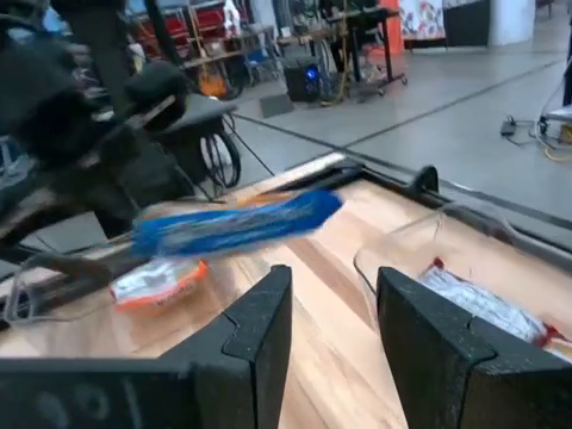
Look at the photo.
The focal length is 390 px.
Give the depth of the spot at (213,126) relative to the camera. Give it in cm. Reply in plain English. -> Relative to the camera, the spot at (213,126) sits at a depth of 115.7 cm.
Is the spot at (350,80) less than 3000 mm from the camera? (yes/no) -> no
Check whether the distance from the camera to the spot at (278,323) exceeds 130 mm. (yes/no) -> no
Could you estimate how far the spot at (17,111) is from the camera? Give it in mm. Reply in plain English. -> From the viewpoint of this photo, the spot at (17,111) is 258 mm away.
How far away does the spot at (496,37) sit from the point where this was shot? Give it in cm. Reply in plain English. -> The camera sees the spot at (496,37) at a depth of 598.5 cm.
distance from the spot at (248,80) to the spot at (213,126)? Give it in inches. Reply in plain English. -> The segment joining the spot at (248,80) and the spot at (213,126) has a length of 206.2 in.
